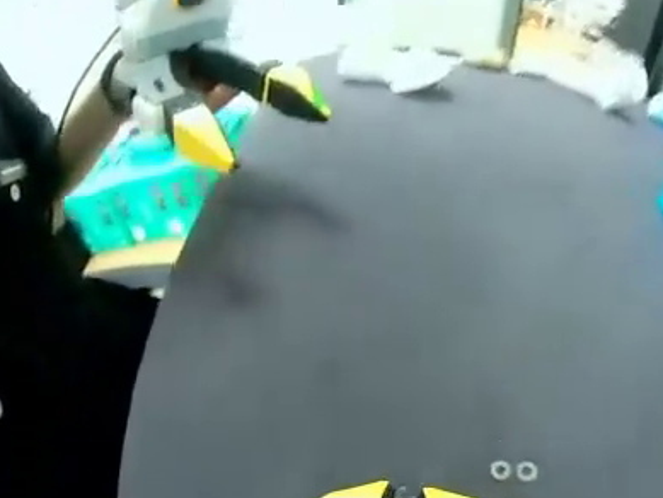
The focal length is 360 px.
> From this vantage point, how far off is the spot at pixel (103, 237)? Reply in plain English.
In this image, the depth of the spot at pixel (103, 237) is roughly 55.6 in.
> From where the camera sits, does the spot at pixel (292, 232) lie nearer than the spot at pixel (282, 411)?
No.
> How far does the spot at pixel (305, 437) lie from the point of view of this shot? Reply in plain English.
The distance between the lens and the spot at pixel (305, 437) is 5.8 in.
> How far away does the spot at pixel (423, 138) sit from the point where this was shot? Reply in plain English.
From the lens, the spot at pixel (423, 138) is about 12.2 in away.
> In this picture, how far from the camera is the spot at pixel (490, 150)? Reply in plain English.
From the look of it, the spot at pixel (490, 150) is 11.5 in from the camera.
